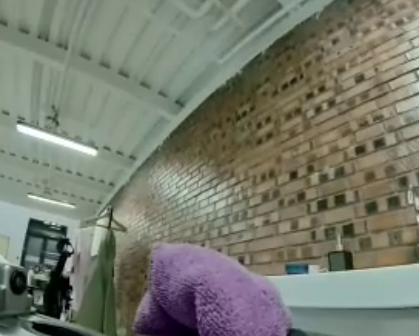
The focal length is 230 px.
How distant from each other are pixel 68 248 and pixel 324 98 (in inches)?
96.27

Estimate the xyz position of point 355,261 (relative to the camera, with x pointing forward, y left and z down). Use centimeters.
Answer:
(62.8, -47.7, 29.7)

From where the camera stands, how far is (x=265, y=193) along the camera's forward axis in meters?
1.11

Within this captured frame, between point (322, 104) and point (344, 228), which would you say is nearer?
point (344, 228)

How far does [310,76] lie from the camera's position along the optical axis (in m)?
1.17

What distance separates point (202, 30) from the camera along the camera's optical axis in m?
2.05

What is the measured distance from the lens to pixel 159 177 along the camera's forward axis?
8.219ft

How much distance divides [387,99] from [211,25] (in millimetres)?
1561

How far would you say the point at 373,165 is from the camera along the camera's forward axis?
70.5cm

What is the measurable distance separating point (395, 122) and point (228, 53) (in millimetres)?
1481

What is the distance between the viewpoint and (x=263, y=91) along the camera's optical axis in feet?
4.80

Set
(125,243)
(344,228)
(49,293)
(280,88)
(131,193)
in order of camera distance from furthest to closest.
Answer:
1. (131,193)
2. (125,243)
3. (49,293)
4. (280,88)
5. (344,228)

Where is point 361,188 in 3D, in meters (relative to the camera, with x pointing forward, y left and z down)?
(0.712, -0.531, 0.057)

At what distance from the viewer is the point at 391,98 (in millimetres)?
733

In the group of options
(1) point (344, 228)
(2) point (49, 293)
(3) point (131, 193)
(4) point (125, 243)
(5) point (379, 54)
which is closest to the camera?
(1) point (344, 228)

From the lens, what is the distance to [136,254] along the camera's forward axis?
2.41 meters

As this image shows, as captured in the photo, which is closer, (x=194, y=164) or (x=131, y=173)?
(x=194, y=164)

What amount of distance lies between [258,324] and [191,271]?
35 millimetres

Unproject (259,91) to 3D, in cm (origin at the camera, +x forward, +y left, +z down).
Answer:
(150.8, -31.4, -50.7)

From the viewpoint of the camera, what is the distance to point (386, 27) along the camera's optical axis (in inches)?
34.14

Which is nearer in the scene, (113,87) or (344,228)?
(344,228)

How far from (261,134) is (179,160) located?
1065 millimetres

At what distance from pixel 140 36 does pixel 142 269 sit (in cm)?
222.7
